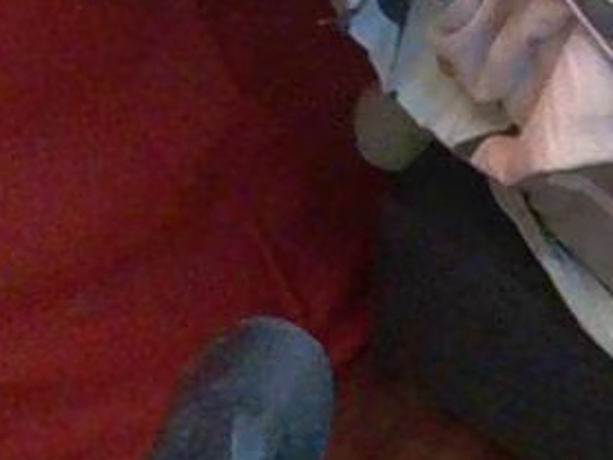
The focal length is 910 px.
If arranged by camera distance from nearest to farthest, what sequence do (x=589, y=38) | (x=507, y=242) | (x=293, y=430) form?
(x=293, y=430), (x=589, y=38), (x=507, y=242)

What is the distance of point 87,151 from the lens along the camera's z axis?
0.392m

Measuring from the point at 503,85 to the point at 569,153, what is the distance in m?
0.040

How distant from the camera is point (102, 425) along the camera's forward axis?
484 millimetres

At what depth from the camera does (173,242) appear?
456mm

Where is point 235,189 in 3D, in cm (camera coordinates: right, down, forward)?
(-3.6, -2.0, 47.9)

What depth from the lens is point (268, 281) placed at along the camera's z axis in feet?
1.735

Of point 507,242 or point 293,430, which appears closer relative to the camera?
point 293,430

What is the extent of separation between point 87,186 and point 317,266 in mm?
190

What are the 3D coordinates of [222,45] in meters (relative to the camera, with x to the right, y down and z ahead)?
(-0.038, -0.085, 0.432)

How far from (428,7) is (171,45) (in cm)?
12.7

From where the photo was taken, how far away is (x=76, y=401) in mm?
461

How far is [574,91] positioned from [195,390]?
0.664ft

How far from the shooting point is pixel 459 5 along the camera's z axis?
11.44 inches

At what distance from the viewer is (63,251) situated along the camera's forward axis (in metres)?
0.407

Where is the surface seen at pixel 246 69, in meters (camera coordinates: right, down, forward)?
(-0.028, -0.077, 0.452)

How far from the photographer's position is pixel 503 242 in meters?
0.409

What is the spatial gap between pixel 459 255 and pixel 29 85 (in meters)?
0.201

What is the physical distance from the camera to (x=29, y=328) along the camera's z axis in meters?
0.416

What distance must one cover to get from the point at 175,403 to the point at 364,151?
0.486 metres

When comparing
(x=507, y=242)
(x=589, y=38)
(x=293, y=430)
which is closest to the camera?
(x=293, y=430)
